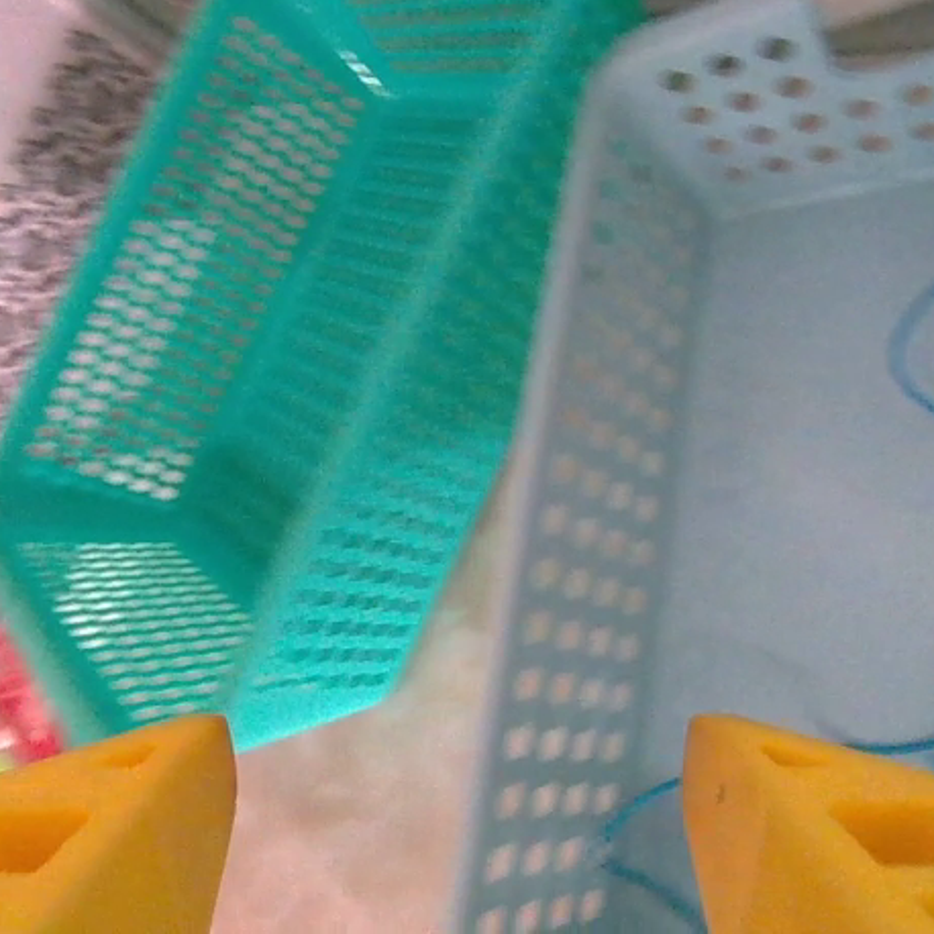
If the photo were rotated 360 degrees, which side would the pale blue perforated plastic basket located at [747, 527] end up on, right or left?
=> right
The pale blue perforated plastic basket located at [747, 527] would vanish from the frame earliest under a pan in which direction, right or left?
=> left
